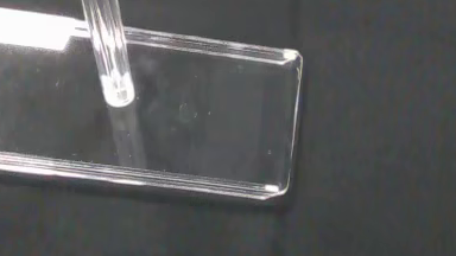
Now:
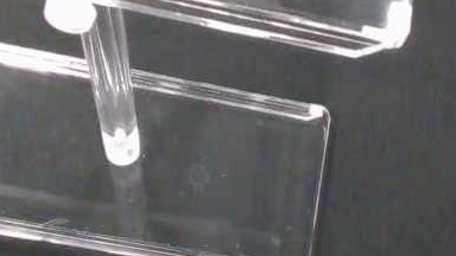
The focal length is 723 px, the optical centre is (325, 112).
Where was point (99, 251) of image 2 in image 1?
[103, 181]
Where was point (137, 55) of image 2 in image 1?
[128, 15]
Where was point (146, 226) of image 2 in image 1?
[143, 157]
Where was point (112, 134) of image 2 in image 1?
[108, 74]
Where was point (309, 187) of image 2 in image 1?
[287, 120]
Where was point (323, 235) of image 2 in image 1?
[301, 159]
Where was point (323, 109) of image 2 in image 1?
[296, 53]
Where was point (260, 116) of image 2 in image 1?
[240, 62]
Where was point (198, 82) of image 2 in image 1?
[184, 35]
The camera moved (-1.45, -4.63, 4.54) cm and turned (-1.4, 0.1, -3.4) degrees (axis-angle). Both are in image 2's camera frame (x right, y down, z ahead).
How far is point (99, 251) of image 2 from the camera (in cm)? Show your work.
In image 1: (103, 181)
Lens distortion: small
Without the rotation = (103, 181) rotated by (1.4, -0.1, 3.4) degrees = (99, 150)
Parallax in y = 150 - 251 = -101 px
Pixels from centre = 150 - 112 = 38 px
Depth = (focal length * move down - pixels from centre * move ahead) / parallax = (723 * (-4.63) - 38 * 4.54) / (-101) = (-3347.49 - 172.52) / (-101) = -3520.01 / (-101) = 34.9 cm
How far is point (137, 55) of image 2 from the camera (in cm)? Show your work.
In image 1: (128, 15)
Lens distortion: small
Without the rotation = (128, 15) rotated by (1.4, -0.1, 3.4) degrees = (133, -15)
Parallax in y = -15 - 55 = -70 px
Pixels from centre = -15 - 112 = -127 px
Depth = (focal length * move down - pixels from centre * move ahead) / parallax = (723 * (-4.63) - (-127) * 4.54) / (-70) = (-3347.49 - (-576.58)) / (-70) = -2770.91 / (-70) = 39.6 cm
